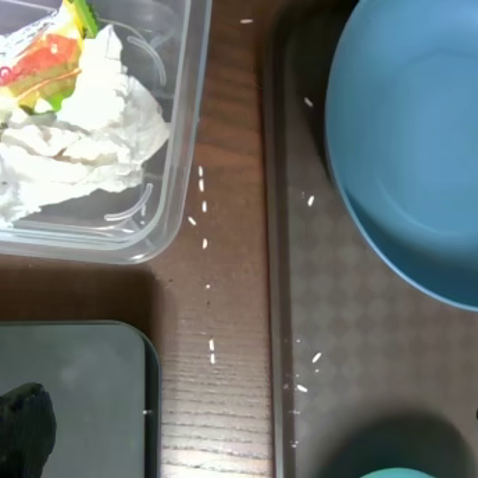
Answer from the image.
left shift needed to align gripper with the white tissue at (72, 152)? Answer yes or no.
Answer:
yes
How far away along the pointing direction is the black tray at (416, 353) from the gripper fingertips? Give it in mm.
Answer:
157 mm
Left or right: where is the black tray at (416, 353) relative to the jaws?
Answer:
right
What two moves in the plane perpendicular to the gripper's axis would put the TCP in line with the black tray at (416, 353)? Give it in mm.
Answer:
95 mm to the right, then 112 mm down
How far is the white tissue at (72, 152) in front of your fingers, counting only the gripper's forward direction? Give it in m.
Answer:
0.135 m
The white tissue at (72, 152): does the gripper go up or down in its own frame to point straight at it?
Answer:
up
